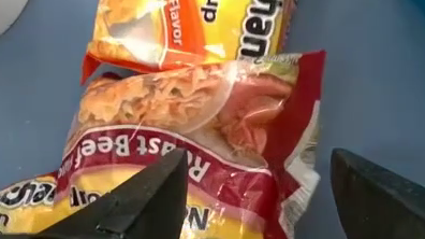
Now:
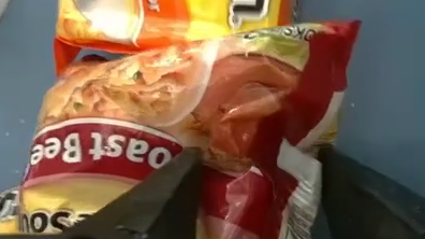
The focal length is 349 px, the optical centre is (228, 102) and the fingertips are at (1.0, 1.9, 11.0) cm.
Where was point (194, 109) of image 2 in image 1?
[218, 113]
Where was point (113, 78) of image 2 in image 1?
[157, 94]
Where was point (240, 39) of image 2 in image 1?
[251, 64]
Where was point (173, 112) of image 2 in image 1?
[201, 116]
